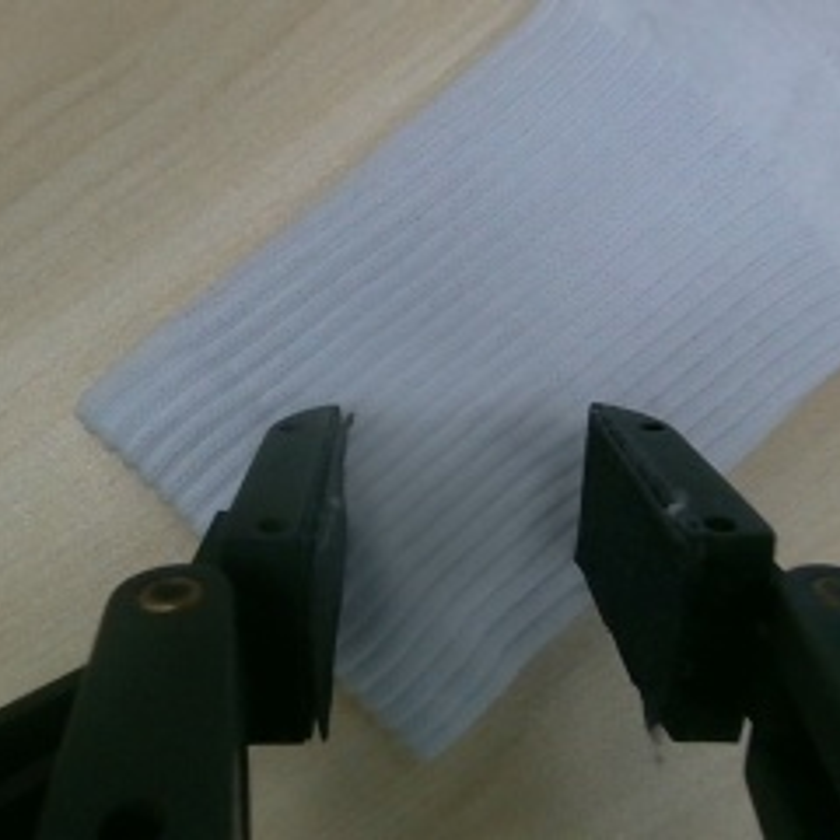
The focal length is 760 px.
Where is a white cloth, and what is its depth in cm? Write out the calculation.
Location: (715, 190)
Opposite edges: (487, 60), (774, 422)
Apparent size = √((774 − 487)² + (422 − 60)²) = 462 px
Actual size ≈ 7.3 cm
Distance = focal length × actual size ÷ apparent size = 760 × 7.3 ÷ 462 = 12.0 cm
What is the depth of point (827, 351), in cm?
12.0
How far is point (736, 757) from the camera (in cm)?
11.9
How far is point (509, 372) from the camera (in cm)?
11.7
